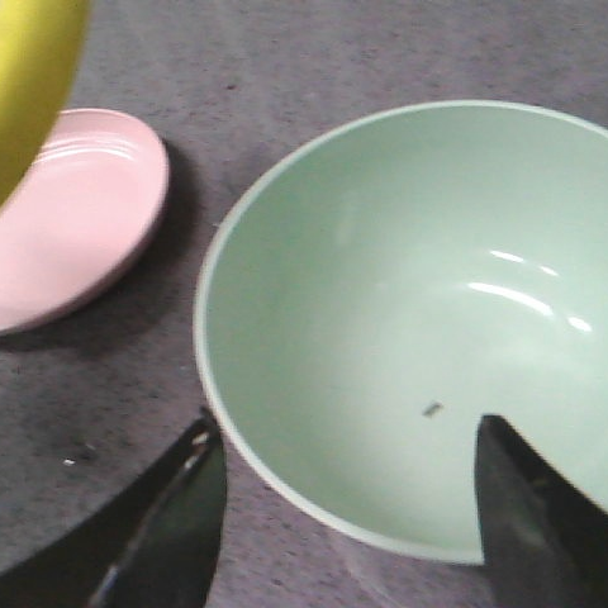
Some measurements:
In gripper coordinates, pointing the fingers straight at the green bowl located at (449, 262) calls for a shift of 5.6cm right and 2.9cm down.
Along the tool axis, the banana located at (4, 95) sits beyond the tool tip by 17.3cm.
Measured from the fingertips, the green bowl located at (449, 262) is 21.7cm away.
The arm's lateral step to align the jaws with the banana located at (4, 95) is 13.9cm left.
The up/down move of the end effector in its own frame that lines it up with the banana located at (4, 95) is 5.6cm up.
